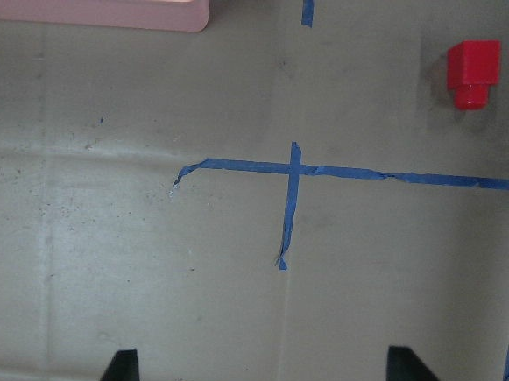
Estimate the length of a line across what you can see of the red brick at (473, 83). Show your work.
Real size ≈ 5.9 cm
Edges: (473, 40), (473, 109)
Size in the image = 109 − 40 = 69 px
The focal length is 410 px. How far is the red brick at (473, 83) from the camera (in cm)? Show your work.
Depth = focal length × real size ÷ size in the image = 410 × 5.9 ÷ 69 = 35.1 cm
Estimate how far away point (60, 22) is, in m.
0.395
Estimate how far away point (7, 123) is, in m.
0.409
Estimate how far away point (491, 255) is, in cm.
40.3
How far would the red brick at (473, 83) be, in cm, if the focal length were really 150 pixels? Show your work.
Depth = focal length × real size ÷ size in the image = 150 × 5.9 ÷ 69 = 12.8 cm
